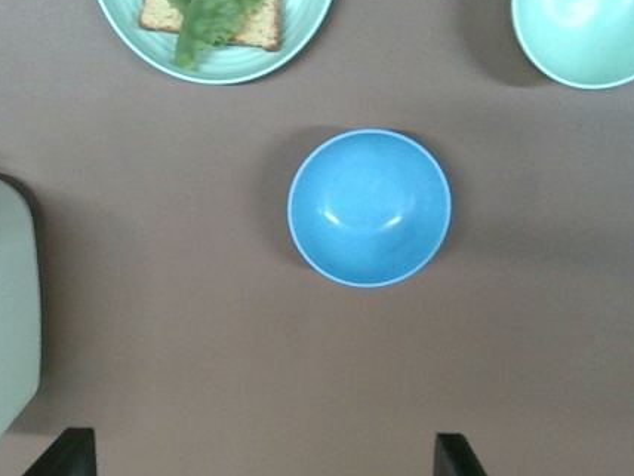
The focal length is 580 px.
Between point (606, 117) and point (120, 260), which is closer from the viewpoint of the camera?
point (606, 117)

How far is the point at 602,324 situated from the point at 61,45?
568mm

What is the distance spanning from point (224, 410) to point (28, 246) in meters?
0.257

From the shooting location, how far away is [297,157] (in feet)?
1.716

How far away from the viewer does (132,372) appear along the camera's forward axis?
596 mm

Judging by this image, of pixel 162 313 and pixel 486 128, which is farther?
pixel 162 313

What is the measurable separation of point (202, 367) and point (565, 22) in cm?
46.1

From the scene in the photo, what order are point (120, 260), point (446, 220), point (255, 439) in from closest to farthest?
point (446, 220) → point (120, 260) → point (255, 439)

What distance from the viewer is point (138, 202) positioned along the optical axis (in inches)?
21.17

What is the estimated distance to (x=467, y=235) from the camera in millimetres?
543

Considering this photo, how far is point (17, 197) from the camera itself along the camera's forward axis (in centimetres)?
50.8

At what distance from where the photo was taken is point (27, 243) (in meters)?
0.514

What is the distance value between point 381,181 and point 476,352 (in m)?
0.204

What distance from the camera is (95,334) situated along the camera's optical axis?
22.93 inches

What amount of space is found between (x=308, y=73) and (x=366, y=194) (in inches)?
4.66

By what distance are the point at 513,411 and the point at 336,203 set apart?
0.293 metres

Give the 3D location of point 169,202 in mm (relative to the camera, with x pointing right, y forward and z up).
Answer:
(-139, 537, 33)

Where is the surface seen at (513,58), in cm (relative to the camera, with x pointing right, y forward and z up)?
(16.6, 49.3, 15.2)

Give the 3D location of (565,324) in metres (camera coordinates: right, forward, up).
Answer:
(0.244, 0.569, -0.085)

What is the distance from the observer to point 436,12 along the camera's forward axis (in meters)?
0.482

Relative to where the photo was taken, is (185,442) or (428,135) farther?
(185,442)

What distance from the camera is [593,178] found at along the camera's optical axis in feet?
1.718

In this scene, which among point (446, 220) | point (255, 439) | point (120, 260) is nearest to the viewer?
point (446, 220)
